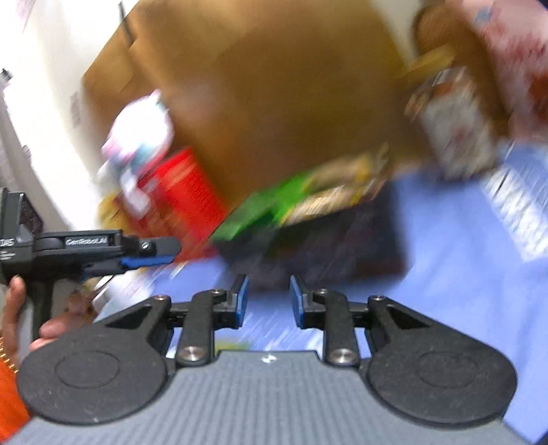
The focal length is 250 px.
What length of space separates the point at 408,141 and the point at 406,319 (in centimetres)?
35.1

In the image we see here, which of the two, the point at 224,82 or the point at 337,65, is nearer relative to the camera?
the point at 337,65

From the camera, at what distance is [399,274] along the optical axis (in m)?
0.20

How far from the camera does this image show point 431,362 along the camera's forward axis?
45mm

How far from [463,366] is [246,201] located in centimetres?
33.6

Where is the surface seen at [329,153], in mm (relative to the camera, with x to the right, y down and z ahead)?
(100, -112, 403)

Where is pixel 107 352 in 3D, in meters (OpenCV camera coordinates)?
(-0.041, 0.033, 0.049)

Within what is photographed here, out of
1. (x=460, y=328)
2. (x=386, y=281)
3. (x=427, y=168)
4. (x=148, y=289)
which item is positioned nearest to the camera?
(x=460, y=328)

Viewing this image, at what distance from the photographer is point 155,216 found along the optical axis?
0.46 m

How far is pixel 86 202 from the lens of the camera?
67.6 cm

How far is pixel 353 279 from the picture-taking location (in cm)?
22.4

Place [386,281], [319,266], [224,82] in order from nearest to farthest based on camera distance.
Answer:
[386,281] → [319,266] → [224,82]

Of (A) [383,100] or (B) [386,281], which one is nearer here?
(B) [386,281]

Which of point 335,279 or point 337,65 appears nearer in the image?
point 335,279

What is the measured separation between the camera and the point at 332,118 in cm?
36.6

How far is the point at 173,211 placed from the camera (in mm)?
431

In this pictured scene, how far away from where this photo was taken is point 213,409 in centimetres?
3.8

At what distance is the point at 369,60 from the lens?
28.9cm

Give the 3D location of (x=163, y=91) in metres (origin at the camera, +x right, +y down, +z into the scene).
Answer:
(-0.211, -0.259, 0.433)

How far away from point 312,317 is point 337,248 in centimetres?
13.2

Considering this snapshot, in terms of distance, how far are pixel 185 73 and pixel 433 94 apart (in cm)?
40.3

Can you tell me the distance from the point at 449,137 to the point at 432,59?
0.09 meters

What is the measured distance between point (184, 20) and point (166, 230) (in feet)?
1.31
